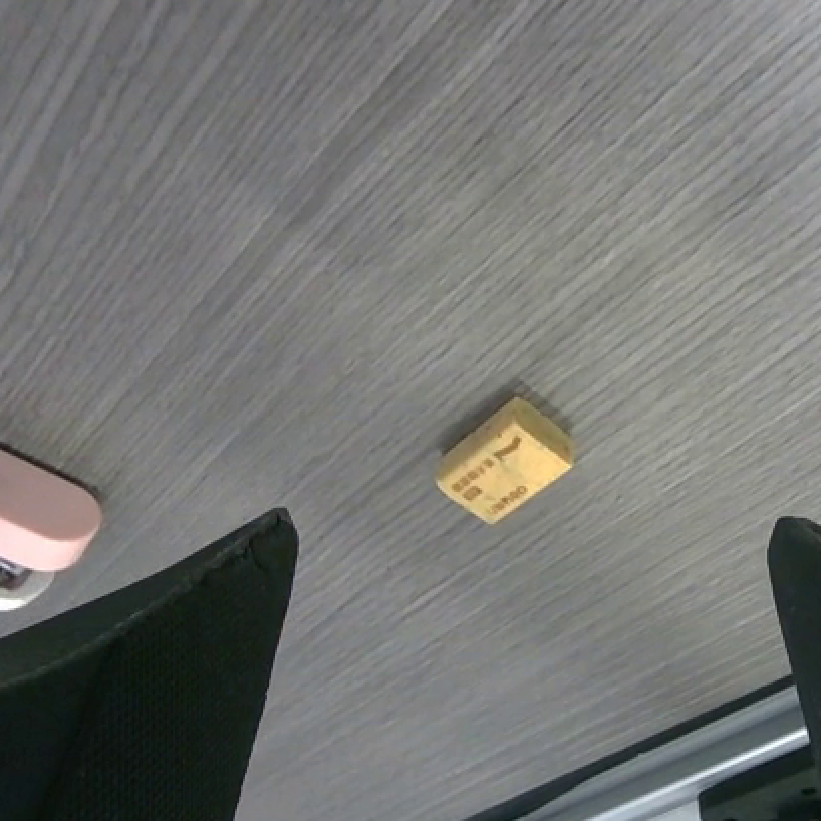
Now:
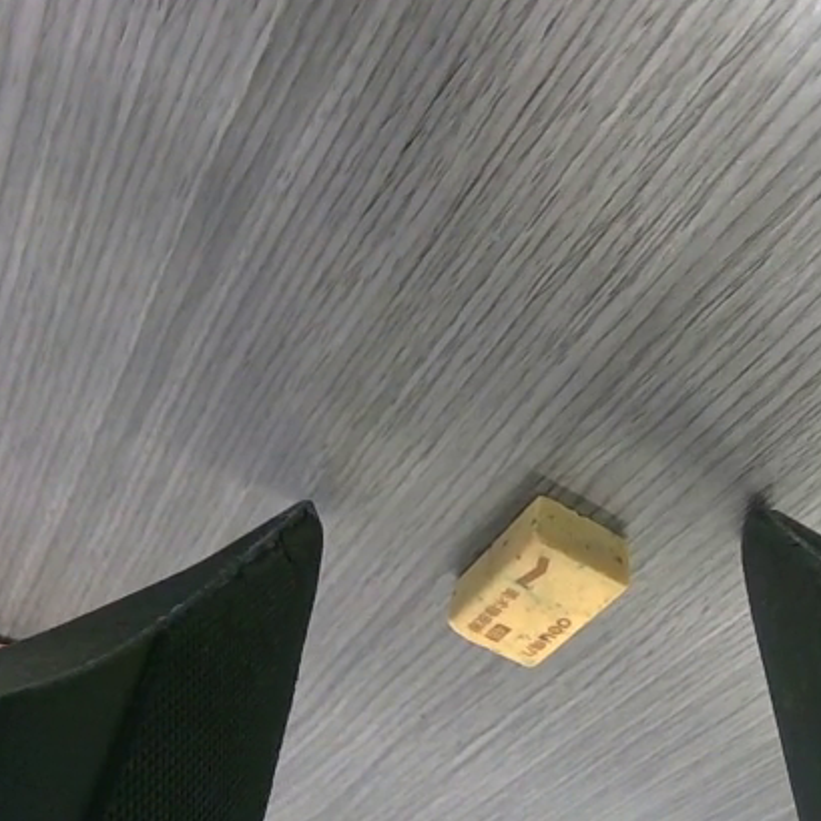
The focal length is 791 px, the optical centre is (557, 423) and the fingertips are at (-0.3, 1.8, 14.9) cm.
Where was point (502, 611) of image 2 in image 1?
[479, 476]
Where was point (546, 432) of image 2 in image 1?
[530, 350]
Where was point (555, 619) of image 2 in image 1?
[515, 485]
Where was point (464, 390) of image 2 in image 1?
[480, 311]
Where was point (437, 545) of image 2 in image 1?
[434, 426]
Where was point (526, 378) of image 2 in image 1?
[524, 309]
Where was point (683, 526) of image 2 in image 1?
[613, 431]
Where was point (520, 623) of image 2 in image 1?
[490, 487]
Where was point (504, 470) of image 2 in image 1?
[495, 374]
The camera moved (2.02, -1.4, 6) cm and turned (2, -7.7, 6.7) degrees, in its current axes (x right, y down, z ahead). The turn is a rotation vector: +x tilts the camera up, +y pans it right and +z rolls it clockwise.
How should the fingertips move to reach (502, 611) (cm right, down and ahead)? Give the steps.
Match in image 1: (479, 476)
Lens distortion: small
Corrected for the turn = (479, 476) rotated by (-2, 7.7, -6.7) degrees = (594, 506)
Disparity in y = 506 - 611 = -105 px
Pixels from centre = 506 - 423 = 83 px
Depth = (focal length * move down - pixels from centre * move ahead) / disparity = (791 * (-1.4) - 83 * 6) / (-105) = (-1107.4 - 498) / (-105) = -1605.4 / (-105) = 15.3 cm
Right of the camera = (x - centre x) * depth / focal length = (502 - 557) * 15.3 / 791 = -1.1 cm
Down from the camera = (y - centre y) * depth / focal length = (611 - 423) * 15.3 / 791 = 3.6 cm
From the fingertips = (right, down, depth) - fingertips = (-1.1, 3.6, 15.3) - (-0.3, 1.8, 14.9) = (-0.8, 1.8, 0.4) cm
Between the fingers? maybe
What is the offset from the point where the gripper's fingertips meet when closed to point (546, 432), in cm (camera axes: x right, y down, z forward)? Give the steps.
Match in image 1: (530, 350)
Lens distortion: small
Corrected for the turn = (530, 350) rotated by (-2, 7.7, -6.7) degrees = (630, 375)
Disparity in x = 630 - 546 = 84 px
Pixels from centre = 630 - 557 = 73 px
Depth = (focal length * move right - pixels from centre * move ahead) / disparity = (791 * 2.02 - 73 * 6) / 84 = (1597.82 - 438) / 84 = 1159.82 / 84 = 13.8 cm
Right of the camera = (x - centre x) * depth / focal length = (546 - 557) * 13.8 / 791 = -0.2 cm
Down from the camera = (y - centre y) * depth / focal length = (432 - 423) * 13.8 / 791 = 0.2 cm
From the fingertips = (right, down, depth) - fingertips = (-0.2, 0.2, 13.8) - (-0.3, 1.8, 14.9) = (0.1, -1.6, -1.1) cm
Between the fingers? no
